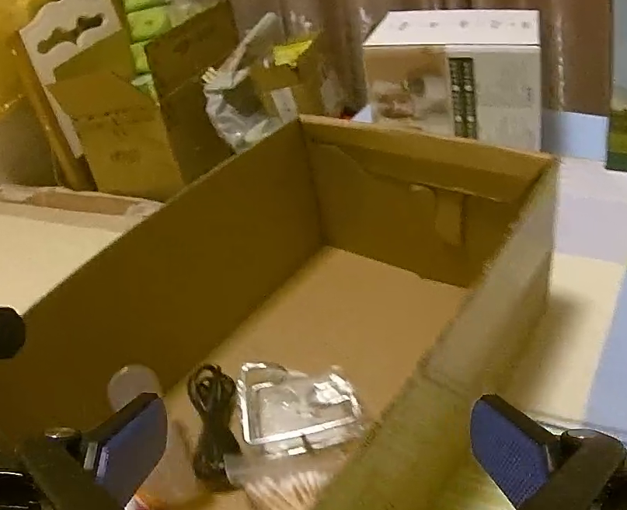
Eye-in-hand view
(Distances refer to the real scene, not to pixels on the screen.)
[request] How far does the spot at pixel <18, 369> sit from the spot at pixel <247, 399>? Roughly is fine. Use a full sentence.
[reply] The straight-line distance between the spot at pixel <247, 399> and the spot at pixel <18, 369> is 14 centimetres.
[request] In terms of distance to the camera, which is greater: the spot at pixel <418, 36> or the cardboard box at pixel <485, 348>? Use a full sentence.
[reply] Seen from the camera, of the spot at pixel <418, 36> and the cardboard box at pixel <485, 348> the further one is the spot at pixel <418, 36>.
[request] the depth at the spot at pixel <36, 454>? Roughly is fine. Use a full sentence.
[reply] The z-distance from the camera to the spot at pixel <36, 454> is 8 centimetres.
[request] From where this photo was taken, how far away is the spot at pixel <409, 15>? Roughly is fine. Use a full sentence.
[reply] The spot at pixel <409, 15> appears at a camera distance of 63 centimetres.
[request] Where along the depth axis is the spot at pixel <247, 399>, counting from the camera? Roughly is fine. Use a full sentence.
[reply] In camera coordinates, the spot at pixel <247, 399> has a depth of 36 centimetres.
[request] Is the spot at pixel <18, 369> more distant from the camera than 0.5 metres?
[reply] No
